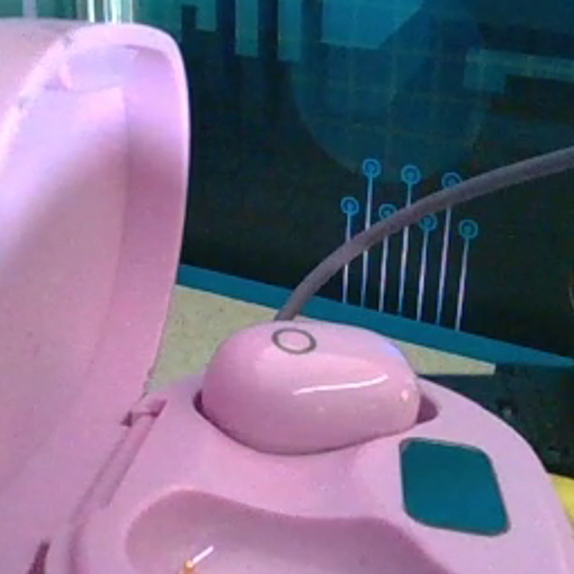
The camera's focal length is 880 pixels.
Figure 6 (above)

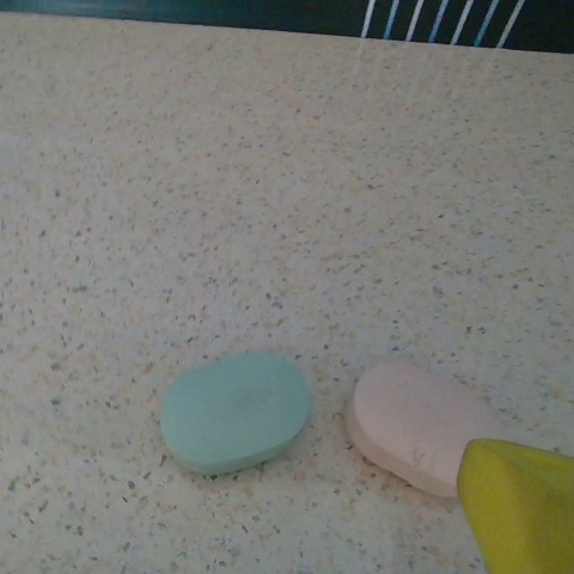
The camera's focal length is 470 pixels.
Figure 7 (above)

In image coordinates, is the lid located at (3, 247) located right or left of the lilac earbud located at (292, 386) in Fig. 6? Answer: left
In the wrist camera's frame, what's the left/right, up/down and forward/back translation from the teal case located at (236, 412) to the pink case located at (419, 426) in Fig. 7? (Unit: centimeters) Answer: 7 right / 0 down / 0 back
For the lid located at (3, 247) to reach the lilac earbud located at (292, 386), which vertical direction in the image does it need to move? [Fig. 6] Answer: down
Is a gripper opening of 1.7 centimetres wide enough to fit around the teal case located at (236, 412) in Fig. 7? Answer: no
